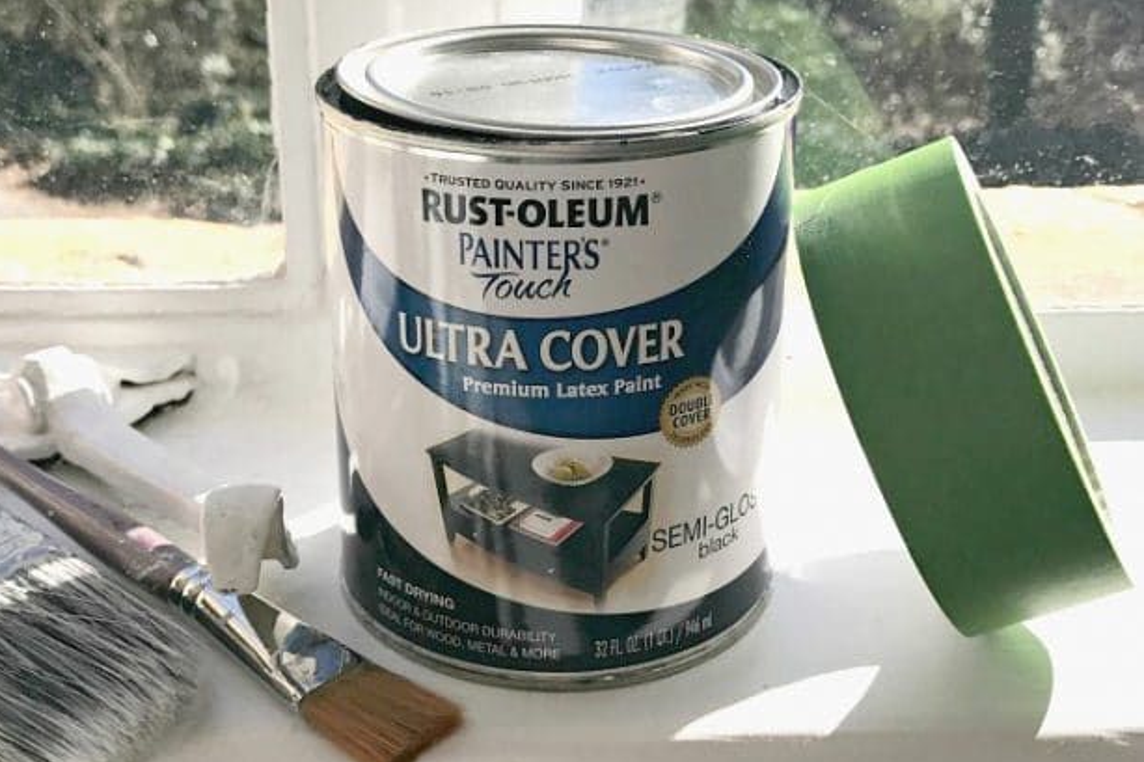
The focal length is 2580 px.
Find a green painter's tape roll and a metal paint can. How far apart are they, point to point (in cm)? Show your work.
Green painter's tape roll: pixel (953, 392), depth: about 56.5 cm
Metal paint can: pixel (558, 340), depth: about 54.7 cm
Gap across the image: about 8.8 cm
Depth gap = 56.5 - 54.7 = 1.8 cm
Total distance = sqrt(gap across the image^2 + depth gap^2) = sqrt(8.8^2 + 1.8^2) = 9.0 cm
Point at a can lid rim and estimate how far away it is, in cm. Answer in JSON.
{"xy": [433, 116], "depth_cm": 54.6}
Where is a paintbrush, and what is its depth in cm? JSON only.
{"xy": [237, 623], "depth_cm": 60.4}
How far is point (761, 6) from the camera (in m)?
0.693
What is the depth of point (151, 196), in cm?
71.7
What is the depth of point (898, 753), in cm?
58.6
